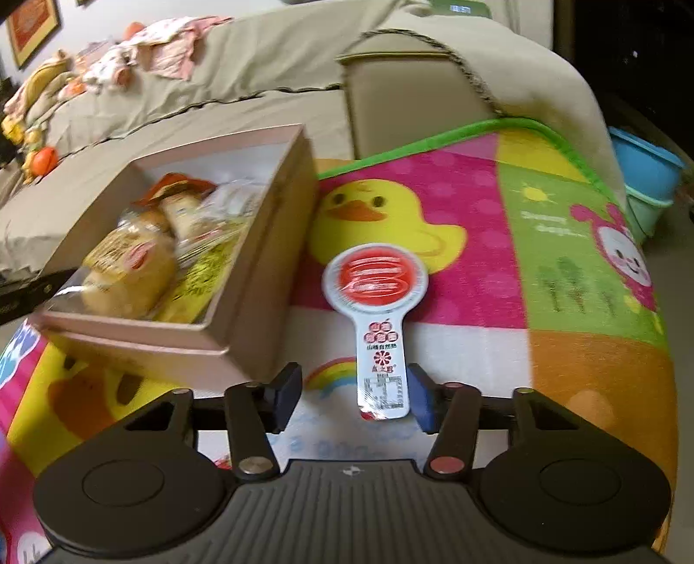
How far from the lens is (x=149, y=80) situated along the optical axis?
2.722 feet

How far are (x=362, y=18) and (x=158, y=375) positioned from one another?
0.898 m

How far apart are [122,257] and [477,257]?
0.235m

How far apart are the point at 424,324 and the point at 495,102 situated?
0.709ft

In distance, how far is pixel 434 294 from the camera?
0.198 meters

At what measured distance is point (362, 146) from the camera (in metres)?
0.327

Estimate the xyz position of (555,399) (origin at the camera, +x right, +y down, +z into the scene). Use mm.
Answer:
(110, 61, 137)

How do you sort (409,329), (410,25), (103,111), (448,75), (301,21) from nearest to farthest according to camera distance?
(409,329)
(448,75)
(410,25)
(301,21)
(103,111)

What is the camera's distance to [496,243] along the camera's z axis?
22.0cm

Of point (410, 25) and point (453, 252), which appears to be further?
point (410, 25)

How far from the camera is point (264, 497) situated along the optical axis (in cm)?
4.6

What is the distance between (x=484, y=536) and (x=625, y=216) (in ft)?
1.210

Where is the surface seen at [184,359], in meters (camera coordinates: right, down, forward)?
(-0.078, 0.036, 0.138)

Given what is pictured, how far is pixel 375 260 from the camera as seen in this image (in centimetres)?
19.5

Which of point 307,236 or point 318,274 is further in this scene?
point 307,236

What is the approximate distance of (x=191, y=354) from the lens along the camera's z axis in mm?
132

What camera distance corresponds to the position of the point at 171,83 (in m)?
0.837

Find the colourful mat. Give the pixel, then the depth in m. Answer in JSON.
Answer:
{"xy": [565, 278], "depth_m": 0.188}
